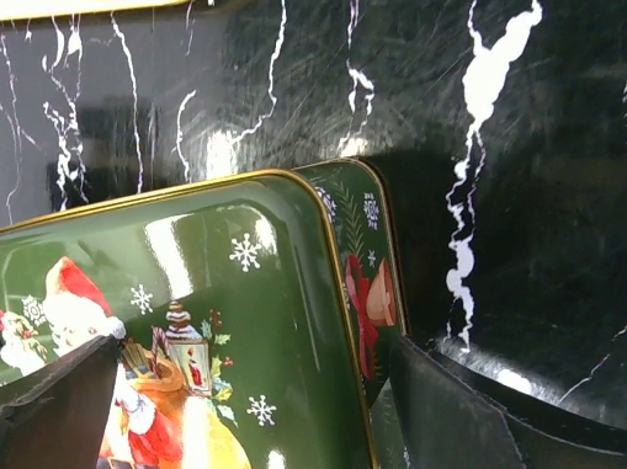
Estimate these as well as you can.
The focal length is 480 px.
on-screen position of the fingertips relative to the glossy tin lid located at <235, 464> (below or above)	above
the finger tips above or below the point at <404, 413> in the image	above
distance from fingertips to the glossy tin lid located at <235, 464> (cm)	3.4
